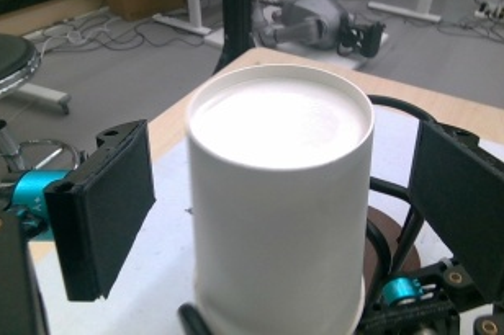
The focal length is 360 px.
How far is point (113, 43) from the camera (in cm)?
211.6
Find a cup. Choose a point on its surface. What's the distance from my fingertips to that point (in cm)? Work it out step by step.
Where the fingertips would meet: at (280, 162), depth ≈ 11.4 cm
Cup: at (280, 187), depth ≈ 9.6 cm
Forward = object depth − fingertip depth = 9.6 − 11.4 = -1.8 cm
Right of the fingertips ≈ -0.1 cm
Down from the fingertips ≈ 0.6 cm
Straight-line distance = √(forward² + right² + down²) = √((-1.8)² + (-0.1)² + 0.6²) = 1.9 cm
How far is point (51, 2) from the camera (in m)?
2.28
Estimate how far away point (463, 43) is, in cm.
214.5
